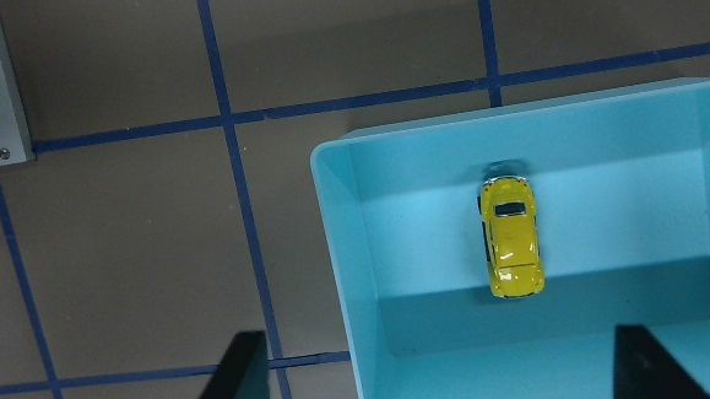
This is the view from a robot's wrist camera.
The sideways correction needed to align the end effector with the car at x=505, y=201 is 78 millimetres to the right.
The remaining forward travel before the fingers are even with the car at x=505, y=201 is 305 millimetres.
